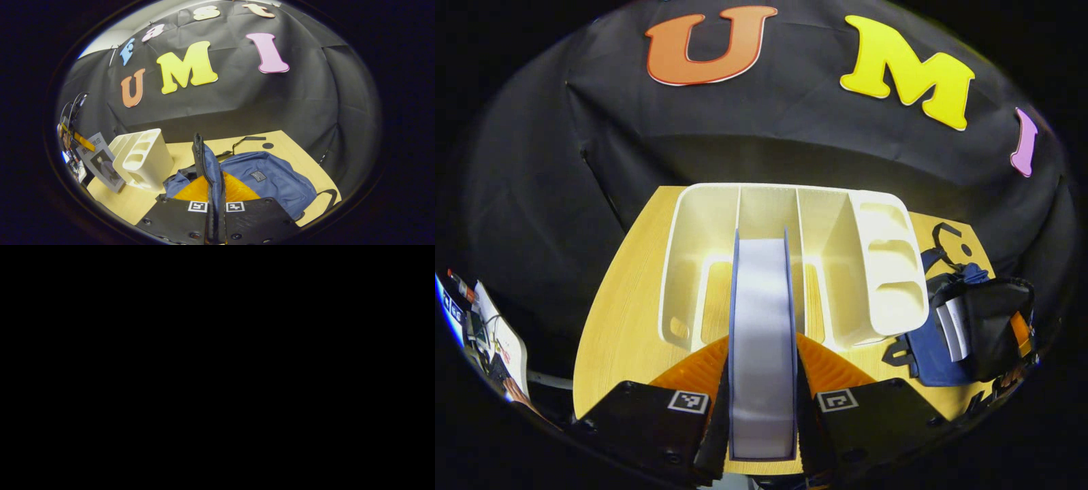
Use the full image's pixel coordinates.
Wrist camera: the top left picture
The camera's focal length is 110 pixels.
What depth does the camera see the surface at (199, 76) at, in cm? 52.4
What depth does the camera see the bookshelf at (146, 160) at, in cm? 27.2
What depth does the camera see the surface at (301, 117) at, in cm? 49.6
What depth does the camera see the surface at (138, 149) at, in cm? 35.9
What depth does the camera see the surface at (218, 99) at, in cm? 55.3
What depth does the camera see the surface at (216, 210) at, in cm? 6.8
